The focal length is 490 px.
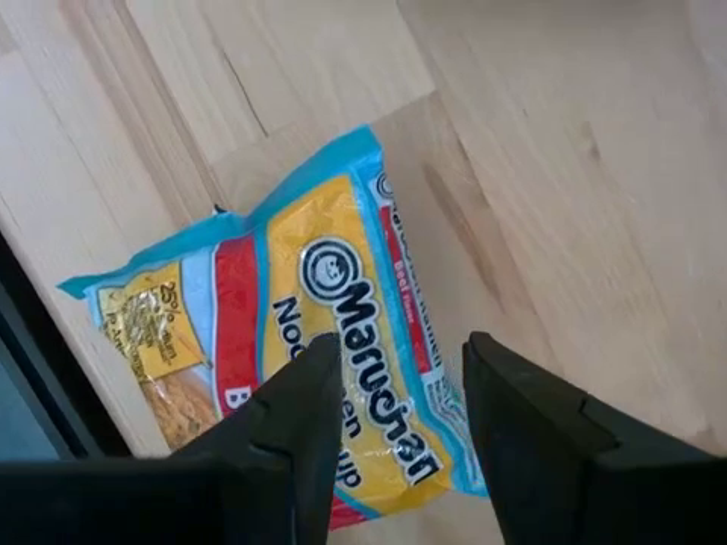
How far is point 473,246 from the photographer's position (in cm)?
19.6

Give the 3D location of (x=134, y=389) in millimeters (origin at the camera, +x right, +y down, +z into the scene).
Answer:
(-102, 52, 217)

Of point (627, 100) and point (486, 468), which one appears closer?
point (486, 468)

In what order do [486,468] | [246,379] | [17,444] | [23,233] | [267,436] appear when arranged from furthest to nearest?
[17,444] > [23,233] > [246,379] > [486,468] > [267,436]

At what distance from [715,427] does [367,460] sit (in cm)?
15.2

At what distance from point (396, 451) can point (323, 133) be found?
0.12m

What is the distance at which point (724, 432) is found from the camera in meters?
0.20

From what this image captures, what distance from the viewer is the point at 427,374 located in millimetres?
185

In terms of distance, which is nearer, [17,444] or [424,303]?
[424,303]

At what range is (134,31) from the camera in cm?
18.9

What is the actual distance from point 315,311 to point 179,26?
0.403 feet

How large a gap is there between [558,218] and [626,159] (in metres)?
0.03

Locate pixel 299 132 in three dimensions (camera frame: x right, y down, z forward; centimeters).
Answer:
(-2.5, -5.5, 19.2)

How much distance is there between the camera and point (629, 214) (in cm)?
19.1

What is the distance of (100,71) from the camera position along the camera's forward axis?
0.19 meters

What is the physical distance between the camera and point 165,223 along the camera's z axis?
0.662 ft

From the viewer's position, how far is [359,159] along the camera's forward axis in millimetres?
169

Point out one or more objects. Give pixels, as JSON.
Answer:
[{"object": "blue-and-pink packet", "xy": [324, 327]}]
